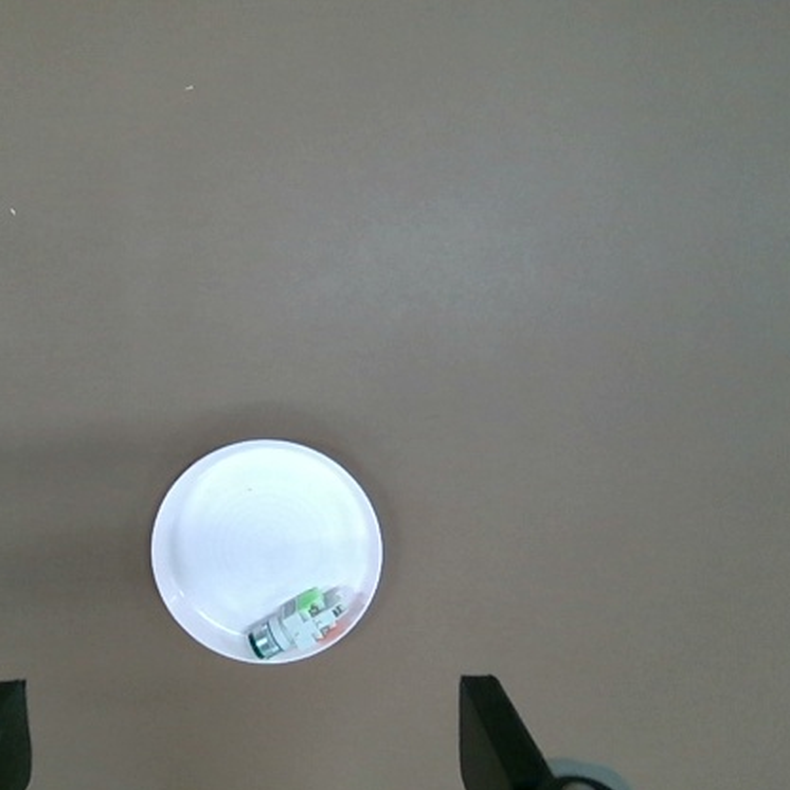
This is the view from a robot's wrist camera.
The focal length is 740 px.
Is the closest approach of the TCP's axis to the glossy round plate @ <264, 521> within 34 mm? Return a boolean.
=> False
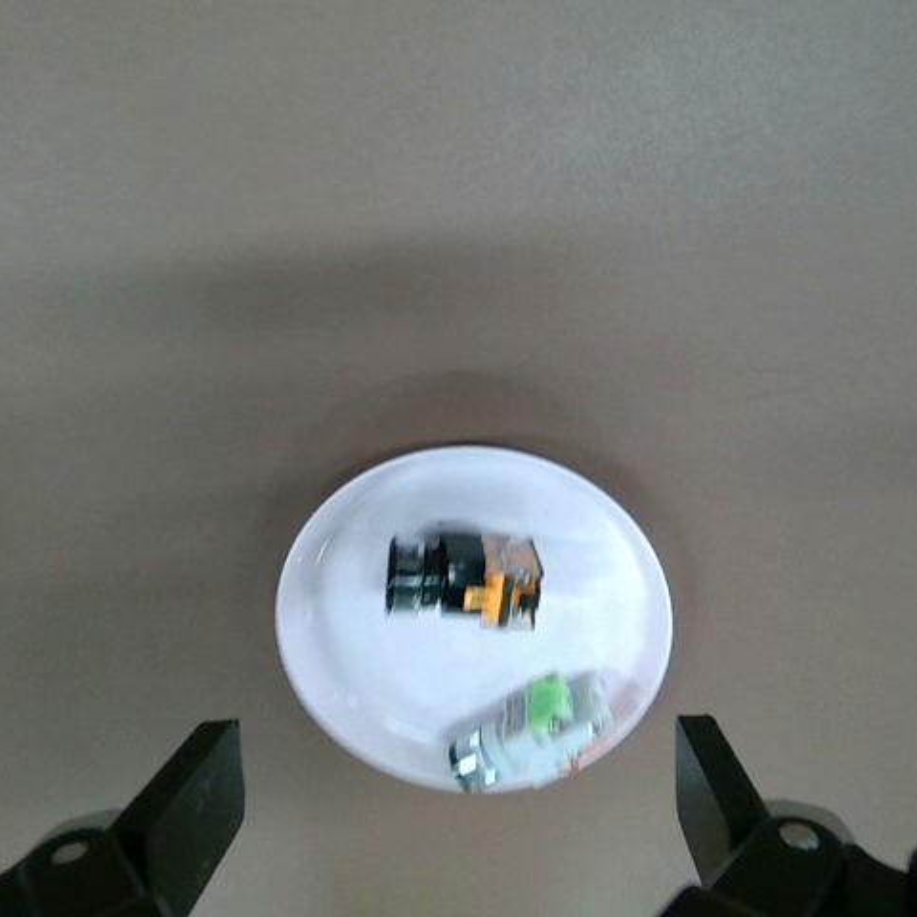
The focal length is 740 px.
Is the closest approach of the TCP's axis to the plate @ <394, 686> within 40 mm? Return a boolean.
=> False
